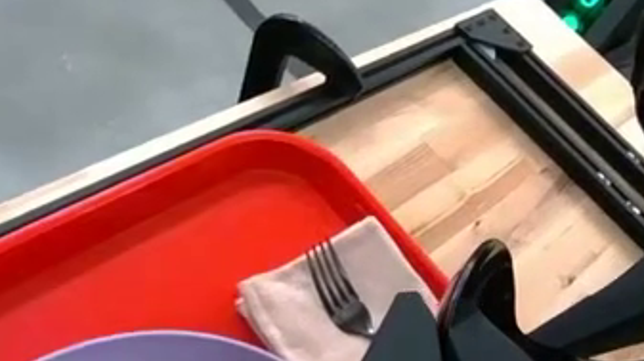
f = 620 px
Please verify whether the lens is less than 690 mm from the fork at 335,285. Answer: Yes
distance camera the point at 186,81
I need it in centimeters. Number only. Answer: 162.2
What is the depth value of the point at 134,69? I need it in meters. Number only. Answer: 1.604
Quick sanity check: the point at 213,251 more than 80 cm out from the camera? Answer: No
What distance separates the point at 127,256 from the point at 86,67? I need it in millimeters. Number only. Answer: 1288
